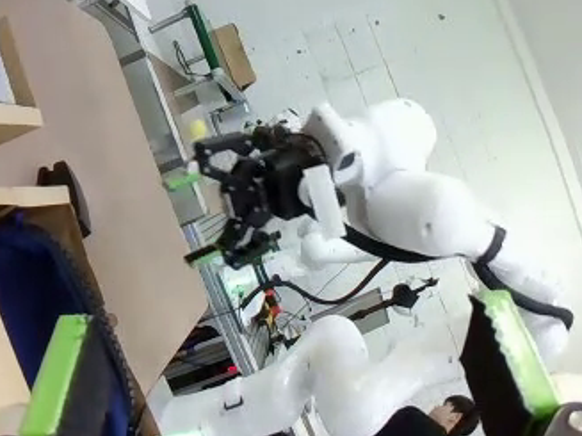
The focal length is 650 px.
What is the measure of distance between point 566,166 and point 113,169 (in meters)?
3.166

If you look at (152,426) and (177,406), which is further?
(177,406)

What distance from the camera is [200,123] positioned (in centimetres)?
232.2

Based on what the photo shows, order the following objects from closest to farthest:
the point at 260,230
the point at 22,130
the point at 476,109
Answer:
the point at 22,130, the point at 260,230, the point at 476,109

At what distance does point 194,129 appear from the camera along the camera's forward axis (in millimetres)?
2245

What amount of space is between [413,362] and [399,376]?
32 millimetres

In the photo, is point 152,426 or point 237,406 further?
point 237,406

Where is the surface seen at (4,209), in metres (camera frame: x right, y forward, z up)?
(-0.212, 0.448, 0.003)

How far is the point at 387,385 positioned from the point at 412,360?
0.184 ft

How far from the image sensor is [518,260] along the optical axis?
0.782m

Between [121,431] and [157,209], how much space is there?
0.679m

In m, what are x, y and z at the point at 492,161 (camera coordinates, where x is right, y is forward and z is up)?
(1.134, 3.510, 0.304)

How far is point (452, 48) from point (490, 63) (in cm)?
23.5

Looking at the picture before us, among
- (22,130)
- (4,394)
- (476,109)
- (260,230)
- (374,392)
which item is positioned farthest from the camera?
(476,109)

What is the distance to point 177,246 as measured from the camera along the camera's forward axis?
3.788 ft

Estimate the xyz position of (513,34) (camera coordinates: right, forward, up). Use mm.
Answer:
(1289, 3453, 1024)

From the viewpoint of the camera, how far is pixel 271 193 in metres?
0.692

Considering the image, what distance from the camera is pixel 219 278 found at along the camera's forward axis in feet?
6.967

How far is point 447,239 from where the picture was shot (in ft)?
2.373

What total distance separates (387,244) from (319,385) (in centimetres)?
36.5

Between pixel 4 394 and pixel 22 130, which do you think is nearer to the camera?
pixel 4 394

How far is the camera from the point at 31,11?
0.801 metres

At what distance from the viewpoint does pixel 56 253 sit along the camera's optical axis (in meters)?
0.457
